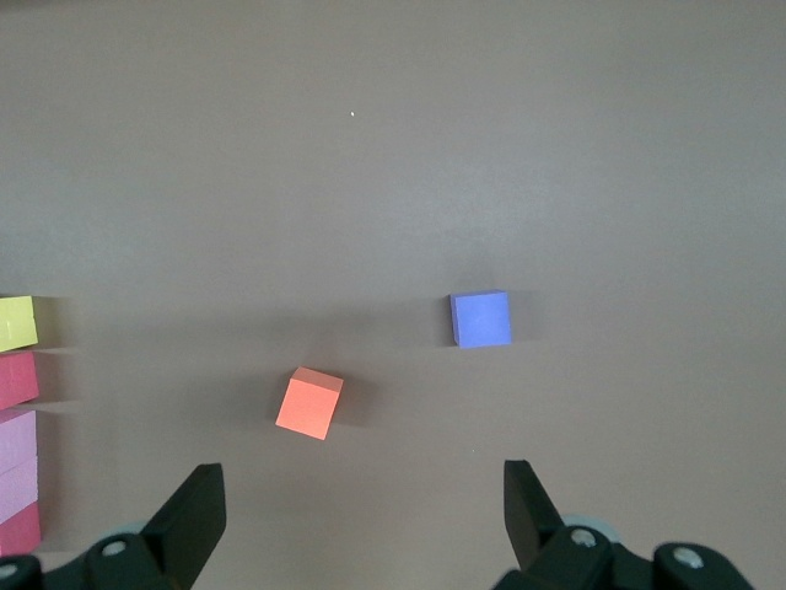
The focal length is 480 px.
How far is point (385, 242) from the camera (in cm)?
59.4
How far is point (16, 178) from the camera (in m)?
0.589
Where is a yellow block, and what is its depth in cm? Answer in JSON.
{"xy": [17, 325], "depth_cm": 58.1}
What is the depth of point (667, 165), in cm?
58.3
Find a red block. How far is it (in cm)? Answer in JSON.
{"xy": [17, 368], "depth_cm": 58.2}
